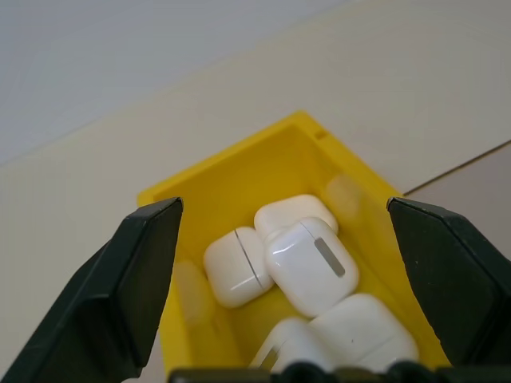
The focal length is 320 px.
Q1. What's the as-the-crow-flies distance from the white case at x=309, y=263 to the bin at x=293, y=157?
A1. 71 mm

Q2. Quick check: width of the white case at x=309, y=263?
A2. 42 mm

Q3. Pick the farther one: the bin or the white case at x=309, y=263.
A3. the bin

